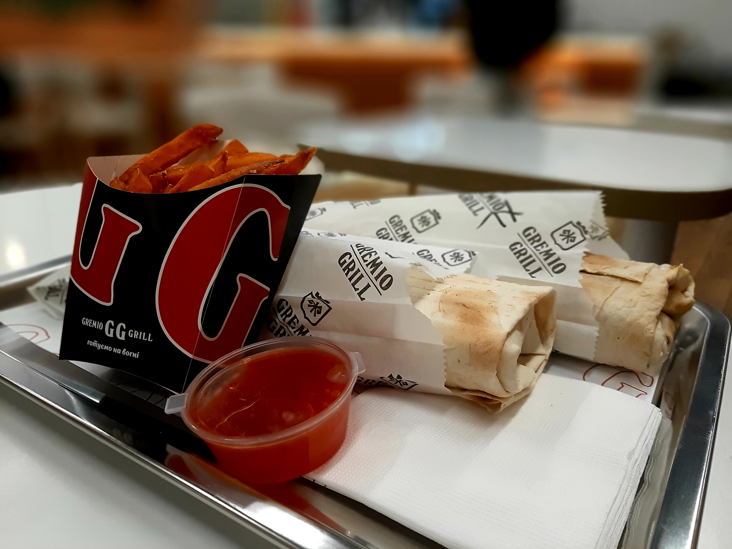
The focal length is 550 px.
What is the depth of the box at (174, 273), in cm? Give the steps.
Edges: (203, 188), (174, 392)
Real size ≈ 10.6 cm
Size in the image = √((203 − 174)² + (392 − 188)²) = 206 px
Distance from the camera = focal length × real size ÷ size in the image = 550 × 10.6 ÷ 206 = 28.3 cm
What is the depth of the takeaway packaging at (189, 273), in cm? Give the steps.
Edges: (204, 188), (176, 392)
Real size ≈ 10.6 cm
Size in the image = √((204 − 176)² + (392 − 188)²) = 206 px
Distance from the camera = focal length × real size ÷ size in the image = 550 × 10.6 ÷ 206 = 28.3 cm
